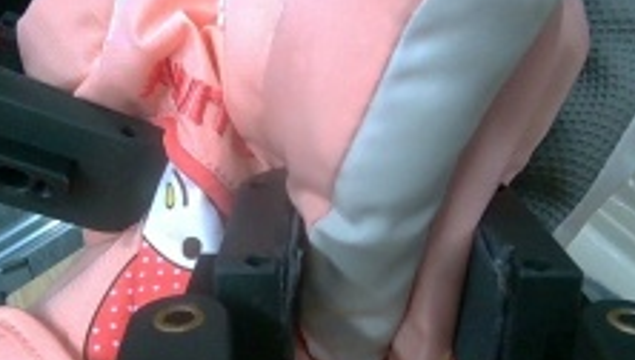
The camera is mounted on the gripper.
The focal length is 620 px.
Is the spot at (427, 181) more distant from the camera than 0.05 meters? -> Yep.
Compute the depth of the spot at (501, 335) in camera coordinates. -> 0.078 meters.
Along the optical axis, what's the offset from the spot at (556, 58) to the spot at (579, 198)? -> 0.020 meters.
Length of the straight line joining the spot at (173, 101) and the spot at (210, 115)? -> 0.008 meters.
Based on this photo, what's the distance between the spot at (579, 198) and the spot at (501, 335)? -> 0.040 meters.
the camera and the spot at (210, 115) more than 0.05 meters apart? -> Yep.
What's the range from the camera to the spot at (173, 101)? -> 0.096 meters.
